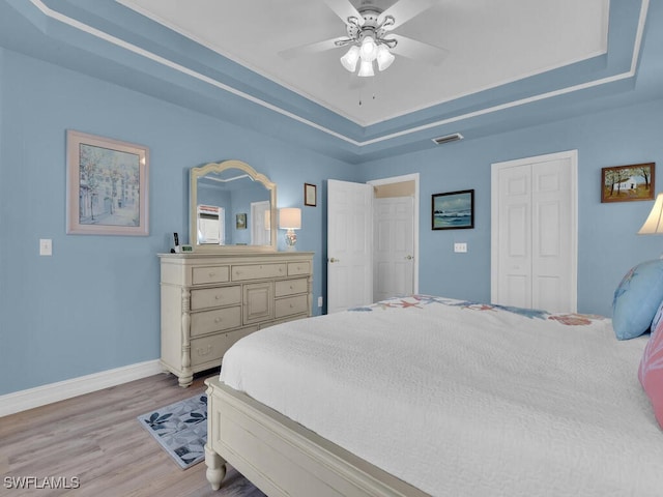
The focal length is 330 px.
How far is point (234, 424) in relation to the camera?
1.41 meters

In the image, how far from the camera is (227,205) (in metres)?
3.42

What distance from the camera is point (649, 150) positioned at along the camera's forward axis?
2980 mm

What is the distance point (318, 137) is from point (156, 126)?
1.79 m

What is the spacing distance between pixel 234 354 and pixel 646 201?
375 centimetres

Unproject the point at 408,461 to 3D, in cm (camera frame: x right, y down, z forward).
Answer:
(21, 59, 92)

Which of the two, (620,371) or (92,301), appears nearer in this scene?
(620,371)

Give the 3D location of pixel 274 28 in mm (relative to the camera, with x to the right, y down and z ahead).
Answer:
(-426, -1631, 2438)

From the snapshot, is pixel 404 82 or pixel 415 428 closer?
pixel 415 428

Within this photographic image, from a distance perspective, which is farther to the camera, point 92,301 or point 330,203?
point 330,203

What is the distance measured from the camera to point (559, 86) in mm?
2977

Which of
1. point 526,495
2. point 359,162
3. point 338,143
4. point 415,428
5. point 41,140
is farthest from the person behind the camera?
point 359,162

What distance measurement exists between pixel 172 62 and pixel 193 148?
781 millimetres

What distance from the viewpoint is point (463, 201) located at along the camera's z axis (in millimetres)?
4066

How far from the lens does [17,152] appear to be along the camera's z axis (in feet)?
7.40

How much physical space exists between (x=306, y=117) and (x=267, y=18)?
142cm

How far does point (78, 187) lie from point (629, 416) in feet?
10.7

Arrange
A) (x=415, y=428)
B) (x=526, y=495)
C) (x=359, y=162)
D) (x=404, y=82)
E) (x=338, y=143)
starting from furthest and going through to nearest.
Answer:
1. (x=359, y=162)
2. (x=338, y=143)
3. (x=404, y=82)
4. (x=415, y=428)
5. (x=526, y=495)

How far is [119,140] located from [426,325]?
2770 millimetres

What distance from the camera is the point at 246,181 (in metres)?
3.61

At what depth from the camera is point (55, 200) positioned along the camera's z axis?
2.41 m

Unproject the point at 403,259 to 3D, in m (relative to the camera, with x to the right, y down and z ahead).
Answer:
(1.20, 0.18, 5.48)

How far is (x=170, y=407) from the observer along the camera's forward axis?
2.30 metres
